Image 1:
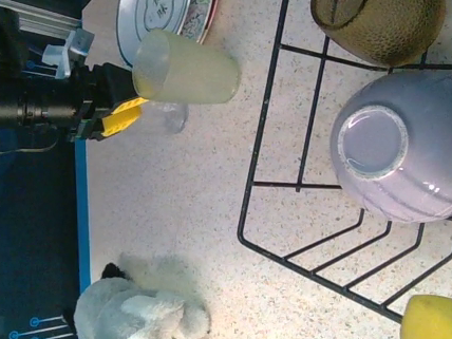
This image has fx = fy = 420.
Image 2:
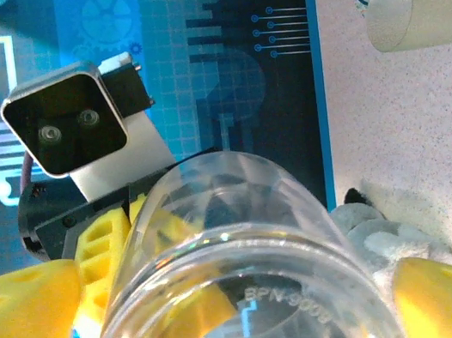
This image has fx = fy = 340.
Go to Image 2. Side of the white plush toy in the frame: right.
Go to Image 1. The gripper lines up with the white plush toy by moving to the left.
